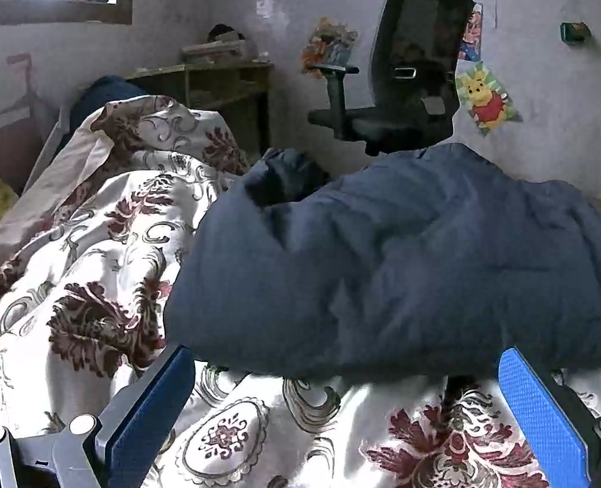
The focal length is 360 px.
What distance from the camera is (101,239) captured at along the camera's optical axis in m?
0.517

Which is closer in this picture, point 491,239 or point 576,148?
point 491,239

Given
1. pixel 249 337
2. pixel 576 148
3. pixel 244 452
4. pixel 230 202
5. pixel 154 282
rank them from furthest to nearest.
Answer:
pixel 576 148, pixel 154 282, pixel 230 202, pixel 249 337, pixel 244 452

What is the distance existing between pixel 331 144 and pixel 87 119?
1.567 metres

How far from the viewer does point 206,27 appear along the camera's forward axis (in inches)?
67.74

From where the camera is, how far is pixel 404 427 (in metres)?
0.249

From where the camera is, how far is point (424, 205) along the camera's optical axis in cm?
30.7

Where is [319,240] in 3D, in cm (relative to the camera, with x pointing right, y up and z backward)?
(1.4, 0.3, -27.4)

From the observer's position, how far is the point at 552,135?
1.762m

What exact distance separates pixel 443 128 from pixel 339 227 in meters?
1.055

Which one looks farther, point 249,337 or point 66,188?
point 66,188

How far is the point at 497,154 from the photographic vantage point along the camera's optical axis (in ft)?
6.237

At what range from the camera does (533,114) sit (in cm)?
173.6

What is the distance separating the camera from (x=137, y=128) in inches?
26.01

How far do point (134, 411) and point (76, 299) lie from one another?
0.287 meters

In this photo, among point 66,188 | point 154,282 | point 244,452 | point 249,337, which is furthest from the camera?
point 66,188

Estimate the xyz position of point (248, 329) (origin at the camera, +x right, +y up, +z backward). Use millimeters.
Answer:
(-38, -61, -251)

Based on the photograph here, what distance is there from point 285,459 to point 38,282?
422 mm

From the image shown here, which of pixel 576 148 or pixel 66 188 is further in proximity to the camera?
pixel 576 148

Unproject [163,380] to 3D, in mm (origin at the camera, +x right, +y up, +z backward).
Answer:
(-40, -38, -93)

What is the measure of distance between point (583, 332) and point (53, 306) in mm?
475

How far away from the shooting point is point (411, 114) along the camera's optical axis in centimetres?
111.1
